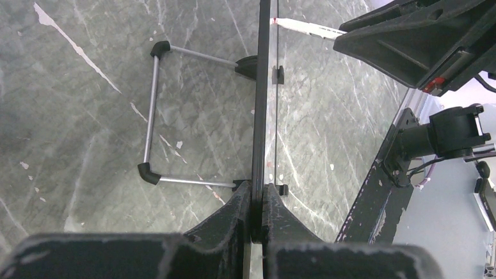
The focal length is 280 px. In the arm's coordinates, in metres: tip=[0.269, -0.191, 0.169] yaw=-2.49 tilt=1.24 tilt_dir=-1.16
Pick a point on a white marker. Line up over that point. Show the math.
White marker: pixel (315, 30)
Spot straight below the gripper: (169, 207)
Error right in the image ≈ 0.066 m
Error up in the image ≈ 0.146 m
Image right, in the arm's axes = (cos(yaw), sin(yaw)) = (cos(-2.49), sin(-2.49)) = (-0.795, -0.606)
Image up, in the arm's axes = (-sin(yaw), cos(yaw)) = (0.606, -0.795)
Move = error right × image right + error up × image up = 0.066 × (-0.795, -0.606) + 0.146 × (0.606, -0.795) = (0.036, -0.156) m
Target = tip + move = (0.269, -0.191) + (0.036, -0.156) = (0.305, -0.347) m
Length of the move = √(0.036² + (-0.156)²) = 0.160 m
Already lined up (within 0.02 m)? 0.160 ≥ 0.02, so no
